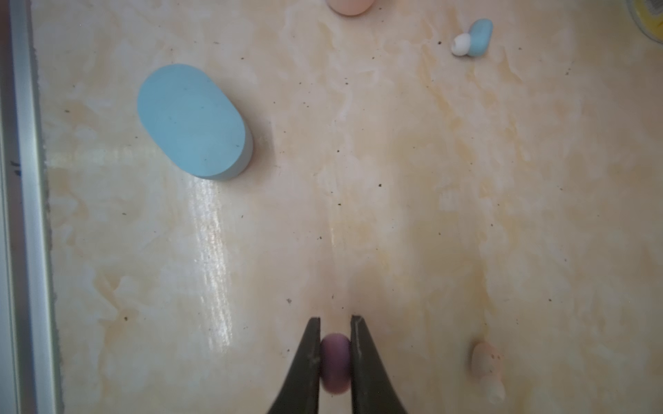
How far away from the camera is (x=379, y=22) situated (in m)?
0.156

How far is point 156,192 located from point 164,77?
0.059 meters

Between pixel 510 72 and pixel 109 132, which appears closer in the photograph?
pixel 109 132

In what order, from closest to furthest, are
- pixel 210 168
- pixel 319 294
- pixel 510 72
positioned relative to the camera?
1. pixel 210 168
2. pixel 319 294
3. pixel 510 72

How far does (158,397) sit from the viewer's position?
0.127 metres

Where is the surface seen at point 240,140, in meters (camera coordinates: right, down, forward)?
(-0.047, -0.028, 0.116)

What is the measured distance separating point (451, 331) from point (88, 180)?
0.231m

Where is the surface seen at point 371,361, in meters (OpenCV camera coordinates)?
(0.012, 0.047, 0.071)

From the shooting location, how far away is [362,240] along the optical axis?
14.5 cm

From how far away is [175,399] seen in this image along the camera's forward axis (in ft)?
0.420

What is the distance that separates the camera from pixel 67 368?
0.404 ft

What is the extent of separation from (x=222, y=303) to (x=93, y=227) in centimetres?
8.1

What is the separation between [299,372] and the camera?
6.8cm

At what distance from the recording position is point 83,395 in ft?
0.404

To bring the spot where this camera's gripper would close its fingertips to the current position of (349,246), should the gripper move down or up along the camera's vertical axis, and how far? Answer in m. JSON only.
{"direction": "up", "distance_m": 0.024}

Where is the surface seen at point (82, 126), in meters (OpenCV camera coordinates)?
(-0.143, -0.039, 0.131)

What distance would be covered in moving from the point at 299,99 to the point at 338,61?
35 mm

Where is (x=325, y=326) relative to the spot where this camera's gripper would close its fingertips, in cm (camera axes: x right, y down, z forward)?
(-0.6, 2.1, 4.4)

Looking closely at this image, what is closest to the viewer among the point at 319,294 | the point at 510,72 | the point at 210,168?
the point at 210,168

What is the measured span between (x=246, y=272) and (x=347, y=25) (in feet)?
0.525

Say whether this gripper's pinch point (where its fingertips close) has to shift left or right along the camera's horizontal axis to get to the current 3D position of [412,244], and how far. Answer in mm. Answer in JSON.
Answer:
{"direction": "right", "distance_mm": 50}

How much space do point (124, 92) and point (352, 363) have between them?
0.178 metres

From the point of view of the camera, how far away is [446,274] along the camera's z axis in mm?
150

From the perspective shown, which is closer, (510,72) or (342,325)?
(342,325)

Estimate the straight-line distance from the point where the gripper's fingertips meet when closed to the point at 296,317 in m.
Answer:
0.051

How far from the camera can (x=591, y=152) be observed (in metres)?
0.168

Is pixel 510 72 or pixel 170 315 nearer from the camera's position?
pixel 170 315
